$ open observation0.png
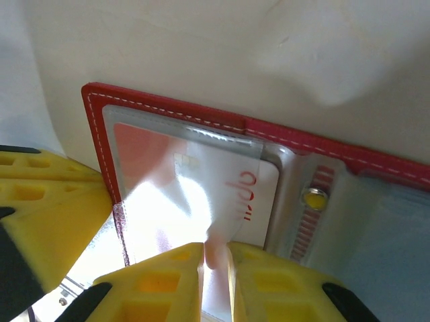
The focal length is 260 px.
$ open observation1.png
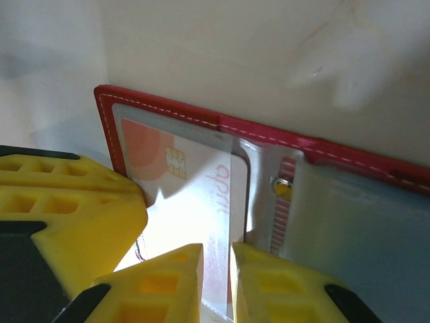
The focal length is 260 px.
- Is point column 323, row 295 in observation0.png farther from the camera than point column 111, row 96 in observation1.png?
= no
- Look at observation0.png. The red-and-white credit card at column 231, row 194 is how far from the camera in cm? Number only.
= 8.0
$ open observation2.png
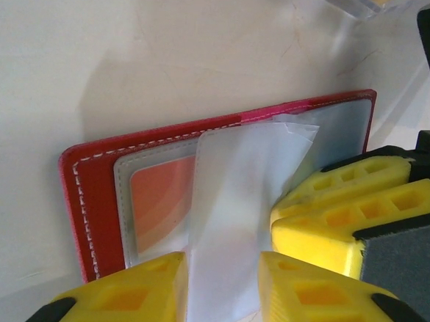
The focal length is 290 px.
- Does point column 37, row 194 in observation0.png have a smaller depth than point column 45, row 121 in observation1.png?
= yes
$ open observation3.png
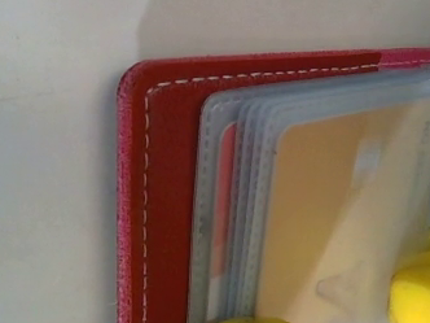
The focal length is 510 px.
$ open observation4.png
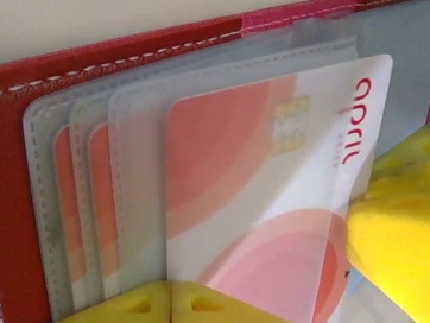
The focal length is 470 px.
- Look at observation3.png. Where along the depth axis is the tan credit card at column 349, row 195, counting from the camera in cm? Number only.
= 9.9
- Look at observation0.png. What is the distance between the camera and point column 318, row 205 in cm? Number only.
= 6.7
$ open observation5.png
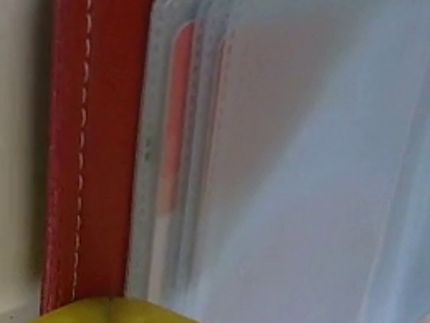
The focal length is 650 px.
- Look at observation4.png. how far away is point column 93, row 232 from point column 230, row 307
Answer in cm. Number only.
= 2.6
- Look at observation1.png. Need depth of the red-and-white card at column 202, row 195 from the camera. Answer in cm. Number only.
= 9.2
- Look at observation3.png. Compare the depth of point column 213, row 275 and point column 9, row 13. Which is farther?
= point column 213, row 275
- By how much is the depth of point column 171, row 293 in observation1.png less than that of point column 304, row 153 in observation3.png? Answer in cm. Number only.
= 2.6
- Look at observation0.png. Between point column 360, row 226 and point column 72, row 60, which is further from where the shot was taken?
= point column 72, row 60
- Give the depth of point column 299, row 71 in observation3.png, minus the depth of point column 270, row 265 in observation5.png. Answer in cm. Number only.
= -3.4
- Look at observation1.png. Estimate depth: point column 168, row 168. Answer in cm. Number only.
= 9.6
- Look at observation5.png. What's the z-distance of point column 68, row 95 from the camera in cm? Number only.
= 7.5
